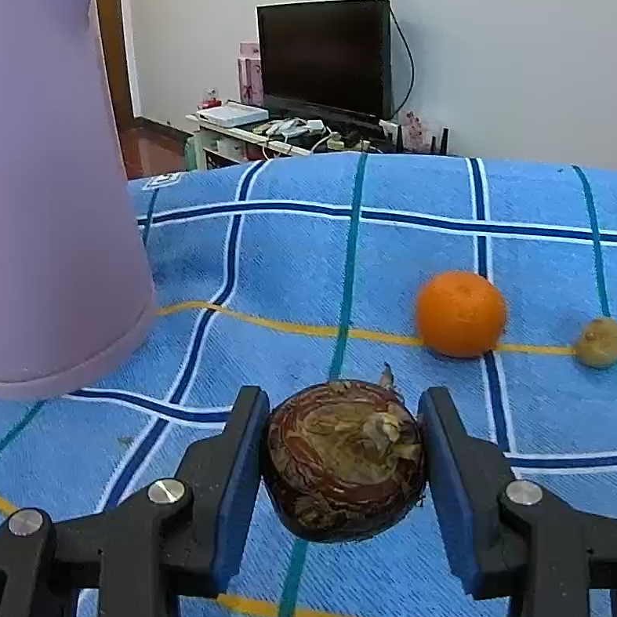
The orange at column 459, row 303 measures 5 centimetres across.
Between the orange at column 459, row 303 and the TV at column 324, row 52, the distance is 178 centimetres.
